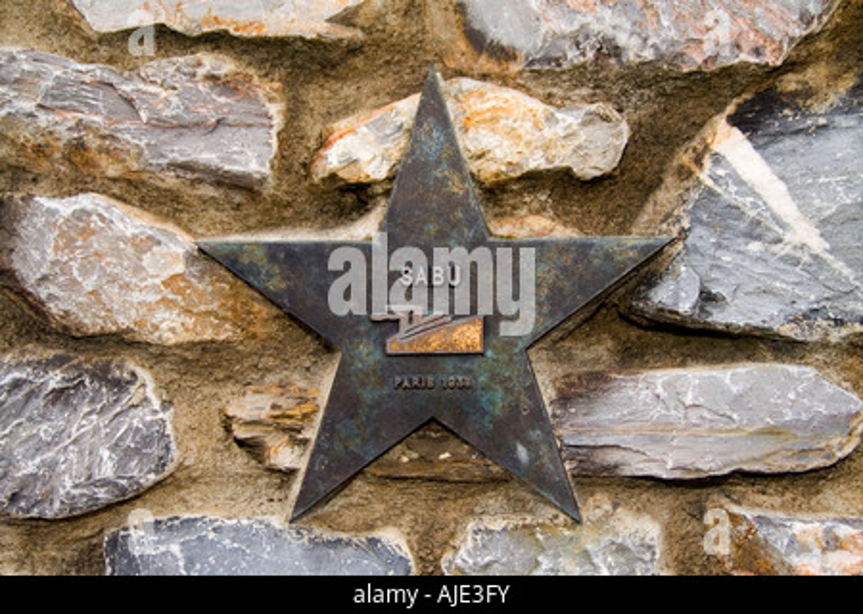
- I need the width of the five-pointed star.
- 38.7 cm
- Based on this photo, what's the distance between the five-pointed star near 365,338 and the rough rock near 484,137?
- 20.3 cm
- longest dimension the rough rock near 484,137
- 27.0 cm
- Estimate the physical length of the dark slate stone near 246,551 from the picture.
- 26.0 cm
